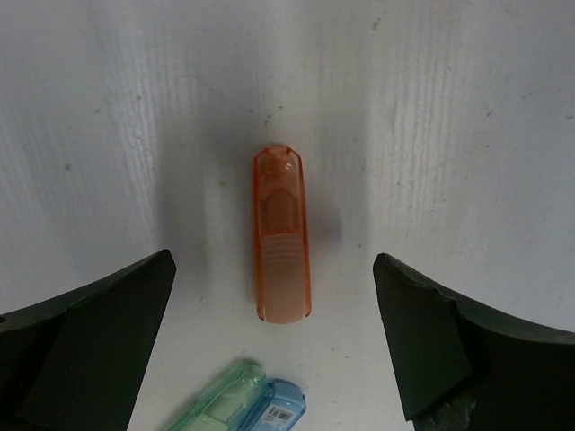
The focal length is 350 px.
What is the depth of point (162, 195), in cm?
15.4
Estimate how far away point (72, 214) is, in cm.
15.4
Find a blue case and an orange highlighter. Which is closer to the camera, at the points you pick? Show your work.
Blue case: at (280, 408), depth ~ 19.2 cm
Orange highlighter: at (282, 247), depth ~ 15.2 cm
Compare the depths: 15.2 < 19.2
Answer: orange highlighter
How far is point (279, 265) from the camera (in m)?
0.155
